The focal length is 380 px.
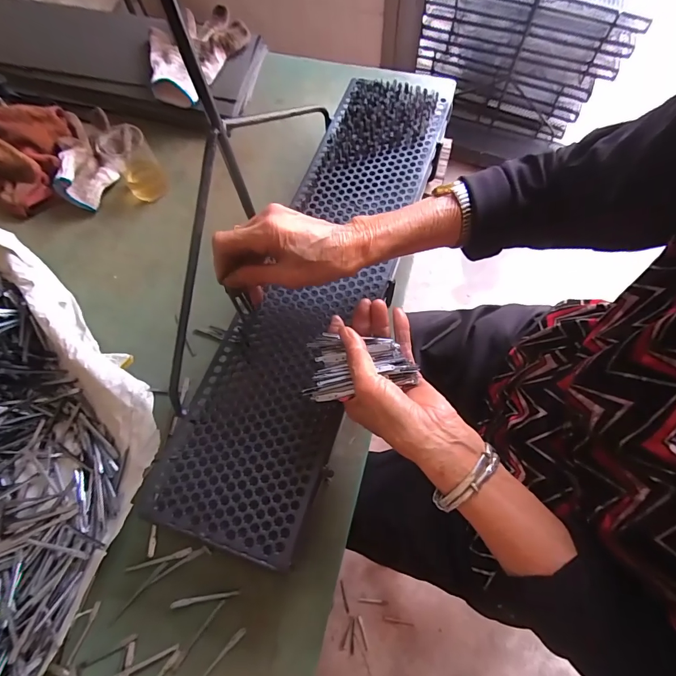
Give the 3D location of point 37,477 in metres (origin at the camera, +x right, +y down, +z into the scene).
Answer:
(-0.330, 0.154, 0.420)

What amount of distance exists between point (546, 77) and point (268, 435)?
1.44 meters

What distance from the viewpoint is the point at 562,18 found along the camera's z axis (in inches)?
42.27

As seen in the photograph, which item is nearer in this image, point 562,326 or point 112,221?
point 562,326

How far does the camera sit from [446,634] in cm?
83.3

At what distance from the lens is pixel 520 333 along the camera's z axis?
1.529 ft

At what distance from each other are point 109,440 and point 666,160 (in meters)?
0.54

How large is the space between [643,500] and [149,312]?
53.7 centimetres

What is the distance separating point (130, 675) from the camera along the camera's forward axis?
34.6cm

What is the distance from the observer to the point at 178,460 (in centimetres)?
35.8

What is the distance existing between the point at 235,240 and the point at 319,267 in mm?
73

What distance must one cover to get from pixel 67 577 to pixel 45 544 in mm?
40

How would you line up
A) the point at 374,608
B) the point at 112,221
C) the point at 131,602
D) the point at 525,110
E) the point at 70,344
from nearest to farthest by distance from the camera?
the point at 131,602, the point at 70,344, the point at 112,221, the point at 374,608, the point at 525,110

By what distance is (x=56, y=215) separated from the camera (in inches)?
22.59

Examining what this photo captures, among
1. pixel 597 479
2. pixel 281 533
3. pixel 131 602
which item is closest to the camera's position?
pixel 597 479

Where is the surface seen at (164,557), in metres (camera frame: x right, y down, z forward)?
(-0.178, 0.226, 0.386)

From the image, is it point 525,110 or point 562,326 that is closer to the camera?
point 562,326

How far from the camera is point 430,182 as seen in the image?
1.795ft

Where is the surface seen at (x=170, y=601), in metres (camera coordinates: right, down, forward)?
(-0.165, 0.261, 0.369)

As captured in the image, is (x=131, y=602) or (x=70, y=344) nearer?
(x=131, y=602)

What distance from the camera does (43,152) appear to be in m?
0.59

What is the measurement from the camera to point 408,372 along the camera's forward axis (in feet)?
1.06

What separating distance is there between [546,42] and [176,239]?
1246 mm
